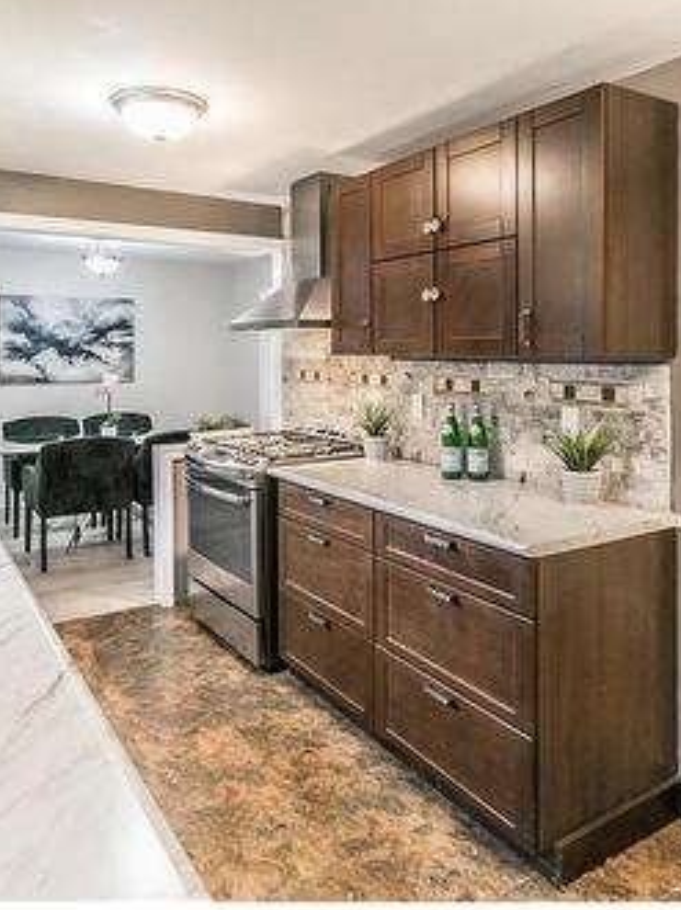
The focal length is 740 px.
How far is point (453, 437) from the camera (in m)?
2.973
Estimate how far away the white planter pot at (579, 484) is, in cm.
244.5
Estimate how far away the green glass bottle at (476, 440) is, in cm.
292.2
